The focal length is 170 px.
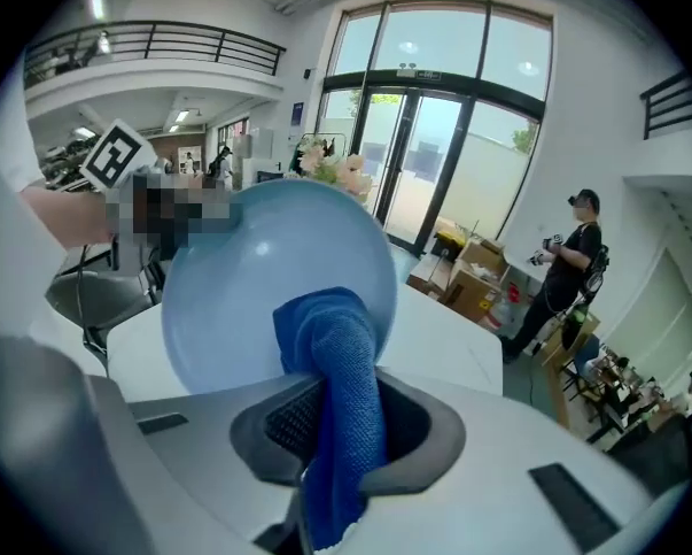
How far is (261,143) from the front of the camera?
2.918 meters

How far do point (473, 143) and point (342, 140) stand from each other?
6.303 ft

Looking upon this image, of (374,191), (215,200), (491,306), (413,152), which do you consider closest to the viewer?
(215,200)

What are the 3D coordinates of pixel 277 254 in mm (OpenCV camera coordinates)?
(-83, -28, 202)

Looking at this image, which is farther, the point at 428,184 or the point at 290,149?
the point at 290,149

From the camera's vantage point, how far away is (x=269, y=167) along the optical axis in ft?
10.511

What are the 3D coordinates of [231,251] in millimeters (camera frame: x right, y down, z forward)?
(-149, -35, 202)

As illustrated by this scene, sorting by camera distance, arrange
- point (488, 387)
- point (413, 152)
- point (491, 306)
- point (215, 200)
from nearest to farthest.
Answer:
point (215, 200) < point (488, 387) < point (491, 306) < point (413, 152)

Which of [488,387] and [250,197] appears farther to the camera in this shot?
[488,387]

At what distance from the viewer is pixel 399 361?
0.985 ft

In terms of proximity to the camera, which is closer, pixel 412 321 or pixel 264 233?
pixel 264 233

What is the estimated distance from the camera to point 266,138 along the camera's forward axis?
292.9cm

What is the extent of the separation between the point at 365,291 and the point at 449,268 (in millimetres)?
2080

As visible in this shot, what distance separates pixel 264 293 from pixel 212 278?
0.076 meters

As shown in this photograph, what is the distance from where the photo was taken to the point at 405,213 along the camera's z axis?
2.434 m

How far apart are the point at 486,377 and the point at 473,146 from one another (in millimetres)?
2629

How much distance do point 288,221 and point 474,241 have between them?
6.825 ft

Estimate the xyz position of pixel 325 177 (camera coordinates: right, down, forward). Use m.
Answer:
(-0.041, -0.191, 0.305)

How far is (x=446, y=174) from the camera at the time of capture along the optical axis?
187.9cm

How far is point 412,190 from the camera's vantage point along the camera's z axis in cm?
224.8

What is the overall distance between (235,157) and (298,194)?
16.145 feet

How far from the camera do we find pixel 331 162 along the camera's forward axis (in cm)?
29.9

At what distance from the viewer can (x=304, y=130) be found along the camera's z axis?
249.8cm
